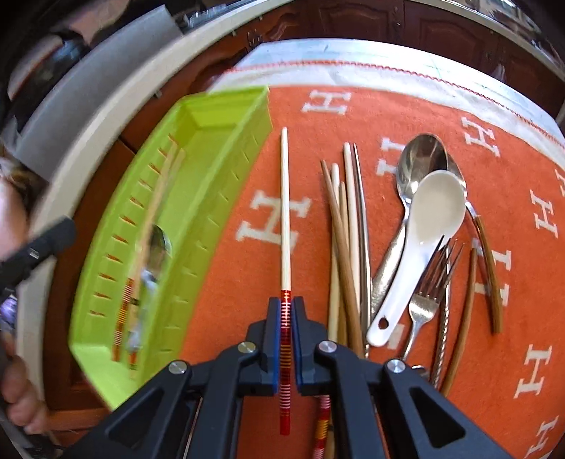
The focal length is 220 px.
If you measured from the camera, would the spot at (137, 306) or the spot at (210, 133) be closer?
Options: the spot at (137, 306) | the spot at (210, 133)
the spot at (137, 306)
Ranking the spot at (105, 146) and the spot at (374, 354) by distance from the camera, which comes out farther?
Options: the spot at (374, 354) | the spot at (105, 146)
the spot at (105, 146)
How far from the camera would you say the spot at (461, 234) is?
Options: 12 cm | 7 cm
12 cm
Please tell me the depth of the spot at (242, 218) as seen from the camera.
Options: 18 cm | 8 cm | 12 cm | 5 cm
18 cm
Find the distance between the spot at (297, 287) and the camera.
Options: 14 cm | 65 cm | 137 cm | 30 cm
14 cm
How distant is the spot at (242, 218) from the spot at (297, 287)?
Options: 4 cm | 7 cm
7 cm
